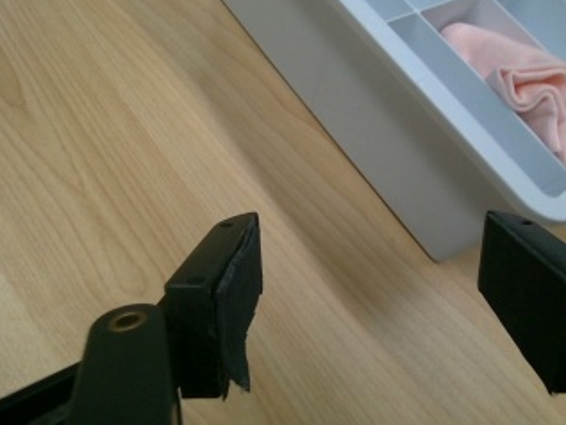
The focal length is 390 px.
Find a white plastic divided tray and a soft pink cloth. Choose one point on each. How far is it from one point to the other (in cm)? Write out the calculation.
White plastic divided tray: at (452, 159), depth: about 15.1 cm
Soft pink cloth: at (529, 75), depth: about 17.7 cm
Offset in the image plane: about 6.0 cm
Depth offset = 17.7 - 15.1 = 2.6 cm
Total distance = sqrt(offset in the image plane^2 + depth offset^2) = sqrt(6.0^2 + 2.6^2) = 6.5 cm
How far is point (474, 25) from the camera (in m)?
0.239
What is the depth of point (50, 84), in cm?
18.6
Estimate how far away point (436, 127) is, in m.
0.149
